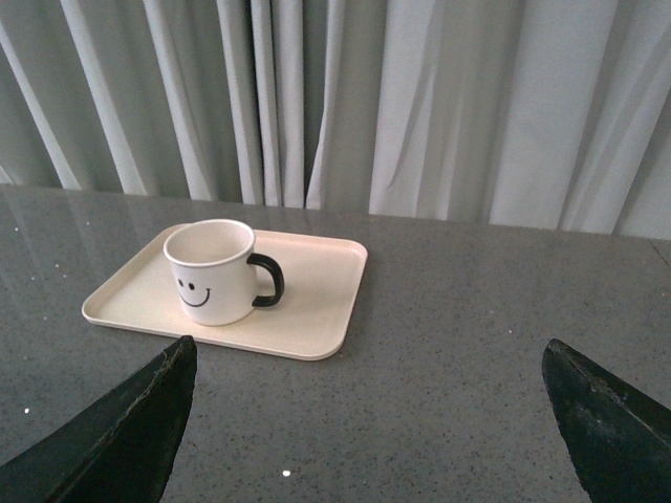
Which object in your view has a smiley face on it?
A white mug
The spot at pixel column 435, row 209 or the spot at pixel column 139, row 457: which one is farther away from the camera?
The spot at pixel column 435, row 209 is further away.
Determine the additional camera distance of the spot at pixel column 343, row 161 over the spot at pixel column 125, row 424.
The gap is 58.2 cm.
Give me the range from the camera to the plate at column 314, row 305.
It's about 48.2 cm away.
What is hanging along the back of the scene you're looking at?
A pale grey curtain
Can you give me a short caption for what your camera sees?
Smiley mug on a cream tray
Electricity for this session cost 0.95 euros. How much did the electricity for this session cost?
0.95 euros
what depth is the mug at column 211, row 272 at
Around 40.2 cm.
